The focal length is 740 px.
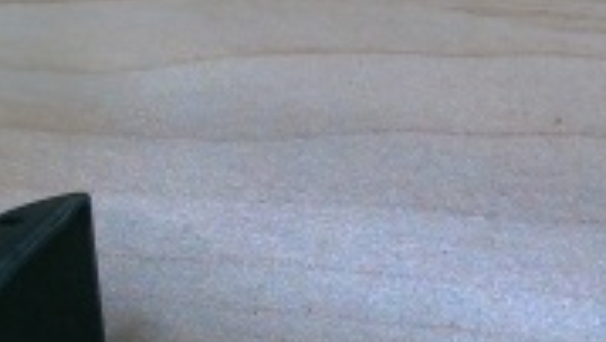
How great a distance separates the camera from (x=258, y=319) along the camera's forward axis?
0.343ft

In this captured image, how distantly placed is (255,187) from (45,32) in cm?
4.9

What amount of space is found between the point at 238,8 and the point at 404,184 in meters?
0.045

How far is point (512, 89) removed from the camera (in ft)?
0.399

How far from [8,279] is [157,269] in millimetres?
39

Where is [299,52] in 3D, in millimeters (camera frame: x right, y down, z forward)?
(0, -20, 127)

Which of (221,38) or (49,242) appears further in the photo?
(221,38)

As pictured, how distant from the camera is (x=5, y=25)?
0.131 m

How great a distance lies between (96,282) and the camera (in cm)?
8.8

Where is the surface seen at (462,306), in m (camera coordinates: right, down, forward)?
(0.023, 0.019, 0.105)

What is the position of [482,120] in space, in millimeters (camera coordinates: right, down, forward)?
(29, -8, 119)

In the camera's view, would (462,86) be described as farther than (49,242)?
Yes

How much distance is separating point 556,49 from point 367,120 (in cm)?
3.6

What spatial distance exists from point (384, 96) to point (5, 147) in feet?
0.202

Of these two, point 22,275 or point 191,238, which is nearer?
point 22,275

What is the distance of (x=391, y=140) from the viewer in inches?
4.64

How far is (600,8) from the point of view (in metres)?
0.129

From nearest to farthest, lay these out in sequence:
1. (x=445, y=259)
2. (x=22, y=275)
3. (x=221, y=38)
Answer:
(x=22, y=275)
(x=445, y=259)
(x=221, y=38)

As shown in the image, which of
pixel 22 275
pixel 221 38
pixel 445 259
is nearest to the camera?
pixel 22 275

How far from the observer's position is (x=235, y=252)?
0.109 metres

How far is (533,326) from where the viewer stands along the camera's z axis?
10.3 centimetres

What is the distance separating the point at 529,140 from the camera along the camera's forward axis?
0.384 ft

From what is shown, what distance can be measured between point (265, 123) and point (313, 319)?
34 mm
